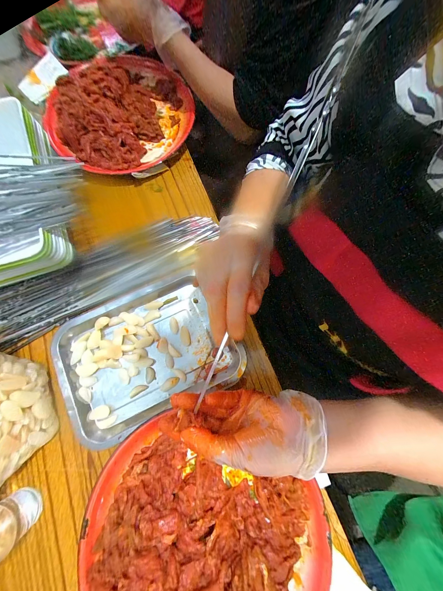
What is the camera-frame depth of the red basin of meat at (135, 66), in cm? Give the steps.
Edges: (42, 116), (194, 116)
Real span across the view ≈ 29.2 cm
Apparent span = 194 − 42 = 152 px
Focal length ≈ 210 px
Depth = focal length × real span ÷ apparent span = 210 × 29.2 ÷ 152 = 40.3 cm
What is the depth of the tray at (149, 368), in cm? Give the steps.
Edges: (75, 434), (243, 346)
Real span across the view ≈ 28.6 cm
Apparent span = √((243 − 75)² + (434 − 346)²) = 190 px
Depth = focal length × real span ÷ apparent span = 210 × 28.6 ÷ 190 = 31.6 cm
